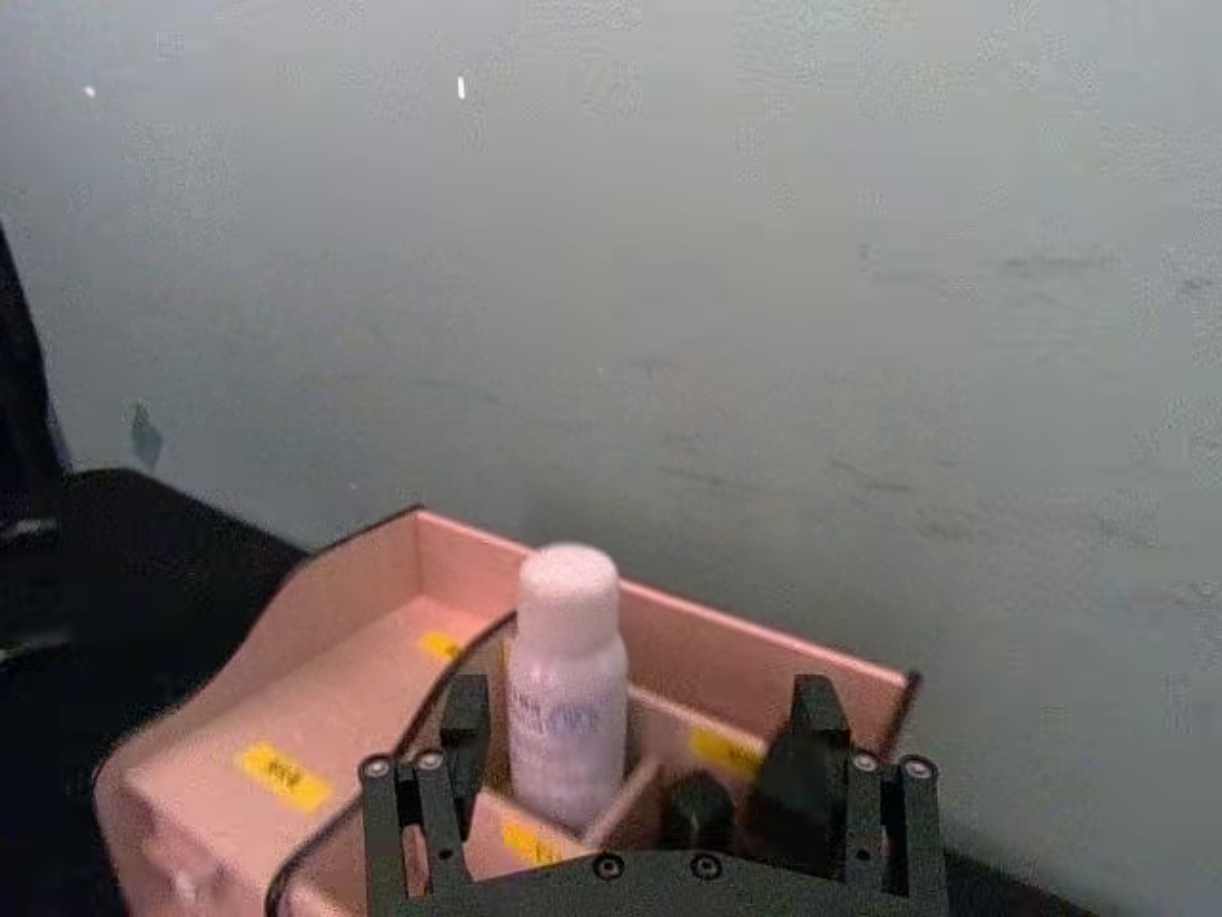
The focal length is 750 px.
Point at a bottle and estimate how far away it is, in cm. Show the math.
Location: (566, 692)
Edge pixels: (508, 688), (625, 688)
Apparent span = 625 - 508 = 117 px
True span ≈ 4.1 cm
Depth = focal length × true span / apparent span = 750 × 4.1 / 117 = 26.3 cm
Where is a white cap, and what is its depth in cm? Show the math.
Location: (566, 581)
Edge pixels: (568, 543), (568, 652)
Apparent span = 652 - 543 = 109 px
True span ≈ 3.8 cm
Depth = focal length × true span / apparent span = 750 × 3.8 / 109 = 26.1 cm
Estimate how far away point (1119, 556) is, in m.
0.309
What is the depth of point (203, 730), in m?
0.333
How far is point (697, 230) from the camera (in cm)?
36.9
